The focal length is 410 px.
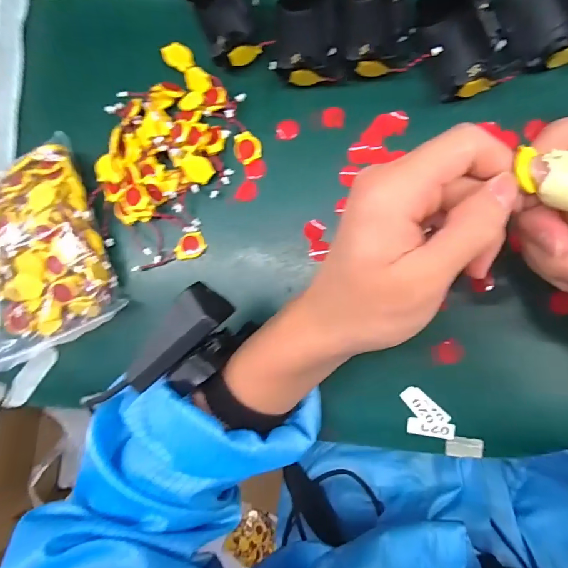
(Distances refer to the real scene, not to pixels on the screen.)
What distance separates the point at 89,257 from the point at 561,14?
1.249 feet

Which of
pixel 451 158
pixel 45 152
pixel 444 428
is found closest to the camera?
pixel 451 158

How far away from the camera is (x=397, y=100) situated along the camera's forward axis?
291 mm

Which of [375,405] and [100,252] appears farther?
[100,252]

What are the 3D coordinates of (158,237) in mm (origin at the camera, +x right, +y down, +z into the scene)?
(-101, -38, 340)

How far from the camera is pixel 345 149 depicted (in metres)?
0.302

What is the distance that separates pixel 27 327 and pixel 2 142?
162 millimetres

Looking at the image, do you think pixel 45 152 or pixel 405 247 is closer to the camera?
pixel 405 247

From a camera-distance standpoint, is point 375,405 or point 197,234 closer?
point 375,405

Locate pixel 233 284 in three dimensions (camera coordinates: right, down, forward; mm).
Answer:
(-38, 0, 323)

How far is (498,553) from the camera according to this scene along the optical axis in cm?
36.7

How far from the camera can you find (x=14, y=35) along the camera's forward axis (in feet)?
1.228

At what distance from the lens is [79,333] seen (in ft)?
1.145

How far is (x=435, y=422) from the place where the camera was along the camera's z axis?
0.279 meters

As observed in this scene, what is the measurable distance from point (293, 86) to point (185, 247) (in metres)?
0.151

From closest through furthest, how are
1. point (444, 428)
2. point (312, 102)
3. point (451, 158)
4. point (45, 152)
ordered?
point (451, 158)
point (444, 428)
point (312, 102)
point (45, 152)

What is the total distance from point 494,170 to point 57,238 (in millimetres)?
314

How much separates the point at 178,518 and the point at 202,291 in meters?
0.149

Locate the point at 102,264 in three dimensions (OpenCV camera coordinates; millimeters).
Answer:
(-141, -16, 336)

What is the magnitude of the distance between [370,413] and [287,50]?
276 mm

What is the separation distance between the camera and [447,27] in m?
0.272

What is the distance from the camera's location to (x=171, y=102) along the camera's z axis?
334mm

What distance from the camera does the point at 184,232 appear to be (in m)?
0.331
